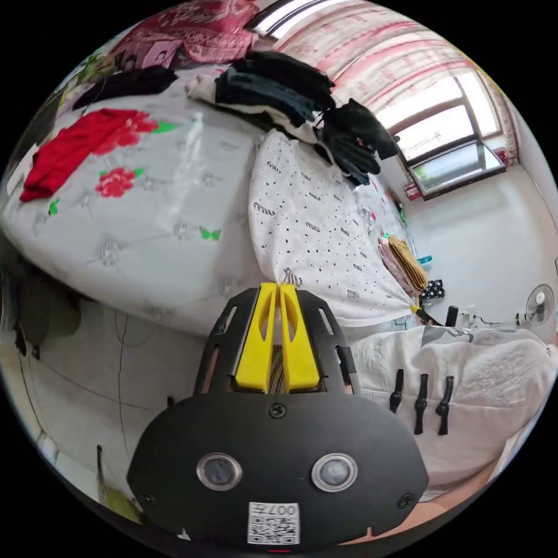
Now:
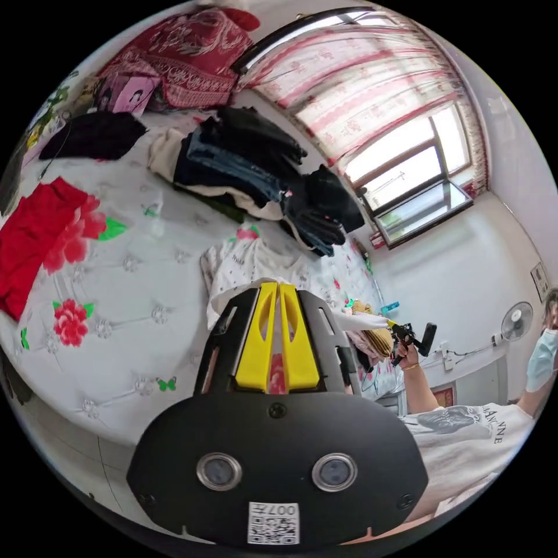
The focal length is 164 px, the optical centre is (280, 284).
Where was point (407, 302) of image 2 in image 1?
[439, 257]
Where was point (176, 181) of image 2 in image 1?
[218, 102]
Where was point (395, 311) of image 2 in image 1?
[428, 264]
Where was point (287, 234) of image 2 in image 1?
[322, 158]
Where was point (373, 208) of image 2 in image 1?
[407, 159]
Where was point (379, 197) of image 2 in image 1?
[413, 148]
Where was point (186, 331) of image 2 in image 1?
[232, 197]
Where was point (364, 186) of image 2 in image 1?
[398, 135]
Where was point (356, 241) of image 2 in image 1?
[390, 190]
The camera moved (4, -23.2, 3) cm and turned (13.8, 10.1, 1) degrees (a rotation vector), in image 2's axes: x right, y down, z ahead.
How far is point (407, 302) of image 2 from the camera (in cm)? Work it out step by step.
Match in image 1: (439, 257)
Lens distortion: too large to triangulate
Depth ≈ 202.2 cm
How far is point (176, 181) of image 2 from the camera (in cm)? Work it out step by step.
Match in image 1: (218, 102)
Lens distortion: too large to triangulate
Depth ≈ 41.4 cm
